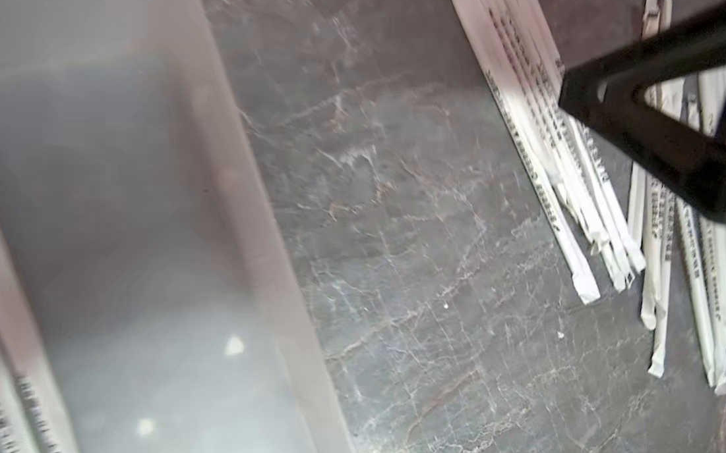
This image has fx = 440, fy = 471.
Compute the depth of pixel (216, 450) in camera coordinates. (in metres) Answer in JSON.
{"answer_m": 0.196}
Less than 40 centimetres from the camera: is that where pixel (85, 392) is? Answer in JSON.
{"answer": true}
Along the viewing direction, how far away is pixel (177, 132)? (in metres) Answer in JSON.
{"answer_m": 0.208}
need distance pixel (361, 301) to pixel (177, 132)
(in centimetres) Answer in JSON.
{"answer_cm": 12.4}
